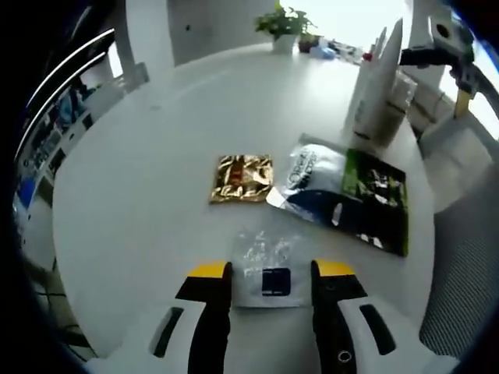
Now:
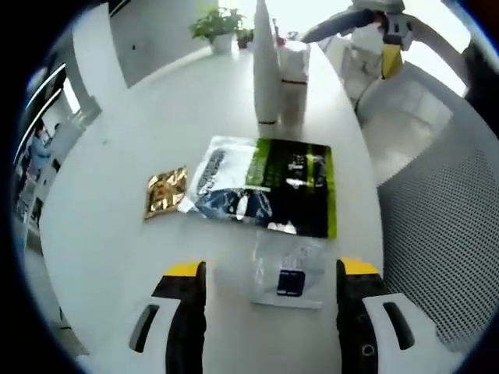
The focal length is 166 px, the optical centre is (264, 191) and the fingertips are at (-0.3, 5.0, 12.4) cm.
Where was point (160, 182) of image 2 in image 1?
[236, 165]
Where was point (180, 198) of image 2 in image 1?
[265, 189]
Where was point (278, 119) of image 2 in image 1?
[374, 136]
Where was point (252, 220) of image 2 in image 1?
[345, 228]
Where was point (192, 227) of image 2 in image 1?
[276, 223]
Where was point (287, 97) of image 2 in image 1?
[386, 119]
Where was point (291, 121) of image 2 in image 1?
[379, 141]
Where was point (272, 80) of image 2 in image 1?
[381, 101]
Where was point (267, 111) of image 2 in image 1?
[367, 126]
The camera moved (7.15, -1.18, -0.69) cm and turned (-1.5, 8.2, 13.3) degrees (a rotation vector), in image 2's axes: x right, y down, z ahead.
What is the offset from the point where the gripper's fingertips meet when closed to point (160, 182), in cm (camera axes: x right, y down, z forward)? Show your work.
Same point in image 1: (236, 165)
Lens distortion: too large to triangulate
Depth by eye ≈ 18.3 cm
Right of the camera ≈ -13.4 cm
Down from the camera ≈ -1.3 cm
From the fingertips = (right, down, depth) − fingertips = (-13.4, -1.3, 18.3) − (-0.3, 5.0, 12.4) = (-13.1, -6.3, 5.9) cm
If I closed now, would that point be between the fingertips? no
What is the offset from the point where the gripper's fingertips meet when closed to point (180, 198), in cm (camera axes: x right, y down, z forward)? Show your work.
Same point in image 1: (265, 189)
Lens distortion: too large to triangulate
Depth by eye ≈ 16.8 cm
Right of the camera ≈ -9.4 cm
Down from the camera ≈ 0.7 cm
From the fingertips = (right, down, depth) − fingertips = (-9.4, 0.7, 16.8) − (-0.3, 5.0, 12.4) = (-9.1, -4.3, 4.4) cm
If I closed now, would that point be between the fingertips? no
